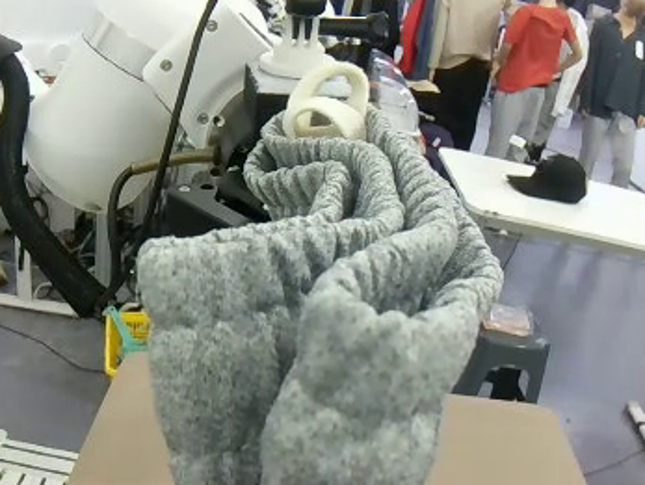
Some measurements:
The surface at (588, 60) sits 157.9 in from the camera.
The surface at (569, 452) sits 31.4 in from the camera.
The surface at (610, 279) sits 146.1 in from the camera.
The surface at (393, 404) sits 2.9 in from the camera.
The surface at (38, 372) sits 83.2 in from the camera.
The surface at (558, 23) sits 139.7 in from the camera.
